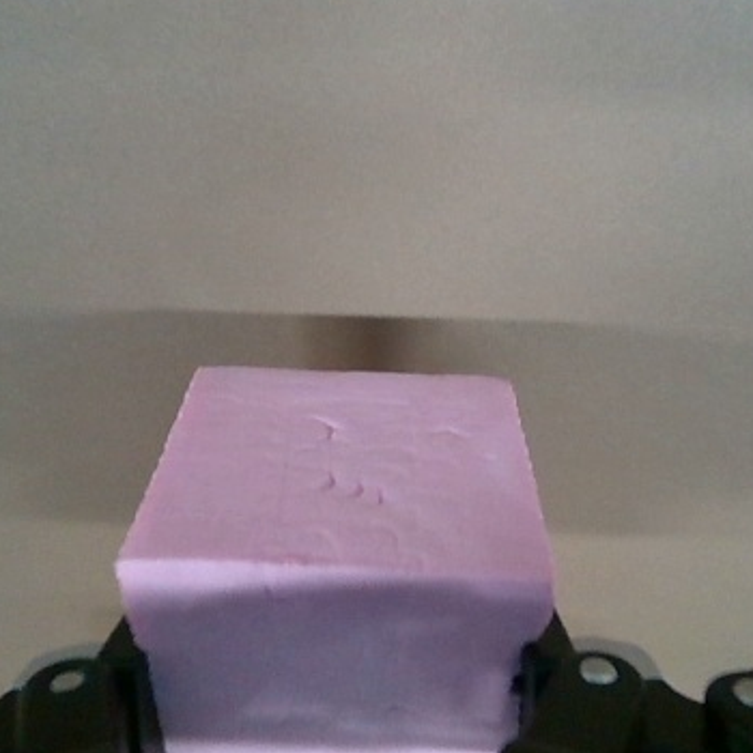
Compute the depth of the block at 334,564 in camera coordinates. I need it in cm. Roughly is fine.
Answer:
12 cm
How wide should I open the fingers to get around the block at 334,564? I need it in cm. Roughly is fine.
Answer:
6 cm
